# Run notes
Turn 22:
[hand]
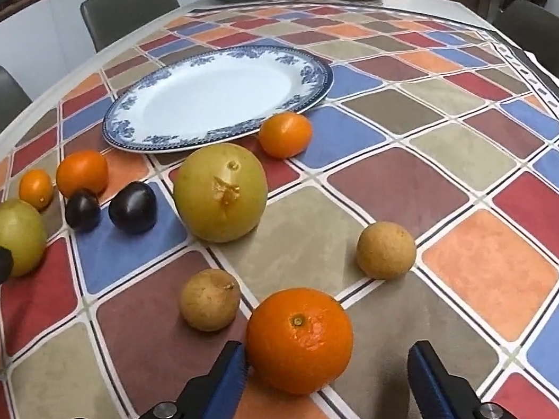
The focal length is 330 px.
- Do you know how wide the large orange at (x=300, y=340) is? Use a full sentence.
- To grasp the large orange at (x=300, y=340), the gripper must open about 3.9 cm.
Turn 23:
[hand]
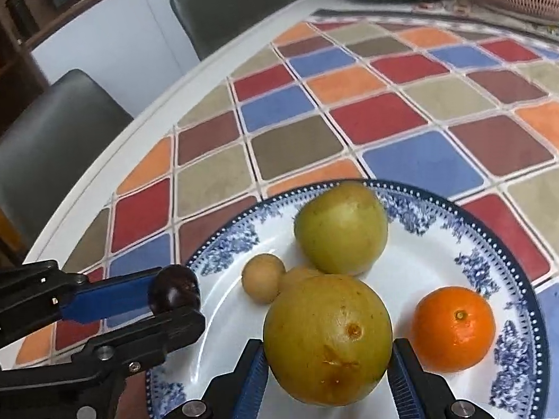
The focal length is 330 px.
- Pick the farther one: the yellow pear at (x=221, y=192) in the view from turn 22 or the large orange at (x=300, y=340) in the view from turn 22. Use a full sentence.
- Depth comparison of the yellow pear at (x=221, y=192) in the view from turn 22 and the large orange at (x=300, y=340) in the view from turn 22: the farther is the yellow pear.
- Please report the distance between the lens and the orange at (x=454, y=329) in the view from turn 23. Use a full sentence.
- From the lens, the orange at (x=454, y=329) in the view from turn 23 is about 12.9 cm away.
